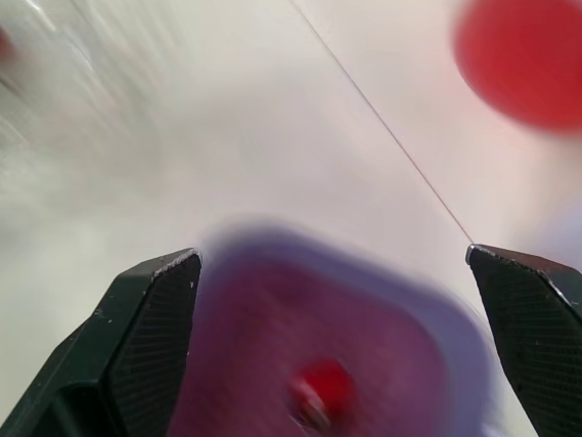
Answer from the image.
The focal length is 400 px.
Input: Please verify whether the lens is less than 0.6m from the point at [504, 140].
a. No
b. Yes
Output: b.
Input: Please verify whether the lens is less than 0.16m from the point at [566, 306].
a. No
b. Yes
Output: b.
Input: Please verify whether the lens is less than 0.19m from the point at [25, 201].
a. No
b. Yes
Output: a.
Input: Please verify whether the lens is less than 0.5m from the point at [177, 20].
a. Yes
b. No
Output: a.
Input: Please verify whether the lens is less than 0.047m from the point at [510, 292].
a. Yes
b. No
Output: b.
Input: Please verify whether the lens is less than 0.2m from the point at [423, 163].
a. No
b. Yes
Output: a.
